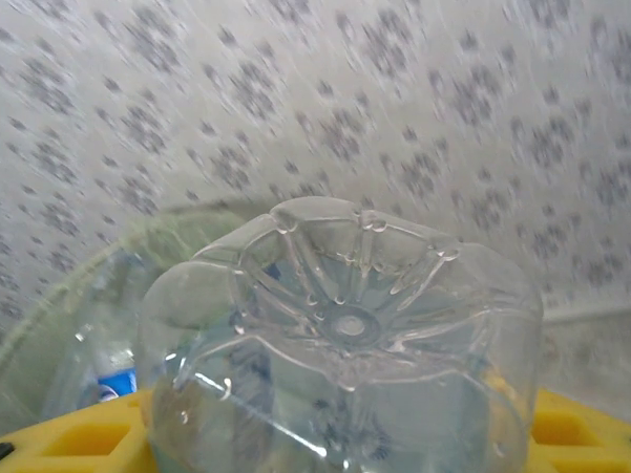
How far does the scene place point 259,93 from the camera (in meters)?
0.35

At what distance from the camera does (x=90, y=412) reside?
7.3 centimetres

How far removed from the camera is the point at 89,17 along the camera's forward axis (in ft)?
1.04

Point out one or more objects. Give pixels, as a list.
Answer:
- clear bottle (339, 336)

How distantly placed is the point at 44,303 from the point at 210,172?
0.20 metres

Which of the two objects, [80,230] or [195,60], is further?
[80,230]

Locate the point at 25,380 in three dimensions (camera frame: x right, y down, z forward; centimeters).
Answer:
(-24.9, 12.4, 34.6)

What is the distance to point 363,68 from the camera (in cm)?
33.1

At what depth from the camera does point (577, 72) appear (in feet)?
1.05

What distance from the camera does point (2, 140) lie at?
40.3 centimetres

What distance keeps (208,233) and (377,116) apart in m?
0.18

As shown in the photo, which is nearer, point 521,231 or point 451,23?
point 451,23

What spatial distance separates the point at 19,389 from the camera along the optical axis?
1.109ft

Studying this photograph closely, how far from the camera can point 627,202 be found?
1.324 feet

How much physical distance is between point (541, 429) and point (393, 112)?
0.32 m

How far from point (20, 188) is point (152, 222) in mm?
177

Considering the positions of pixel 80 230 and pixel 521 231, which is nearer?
pixel 521 231

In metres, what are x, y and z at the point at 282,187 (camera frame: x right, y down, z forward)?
(-0.033, -0.050, 0.421)
